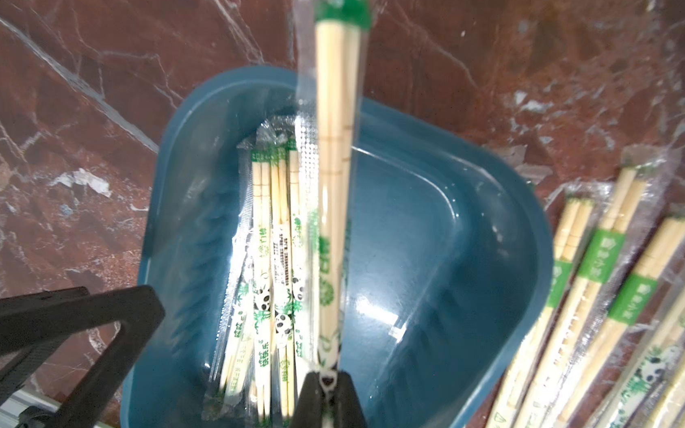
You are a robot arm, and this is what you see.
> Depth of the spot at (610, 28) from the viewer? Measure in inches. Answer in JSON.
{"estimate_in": 5.5}
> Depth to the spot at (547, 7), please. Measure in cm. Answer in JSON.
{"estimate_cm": 14.1}
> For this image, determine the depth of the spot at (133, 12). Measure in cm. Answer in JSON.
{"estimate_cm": 16.4}
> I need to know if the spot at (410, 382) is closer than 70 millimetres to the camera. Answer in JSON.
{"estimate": false}
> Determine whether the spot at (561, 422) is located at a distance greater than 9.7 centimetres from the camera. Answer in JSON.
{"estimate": true}
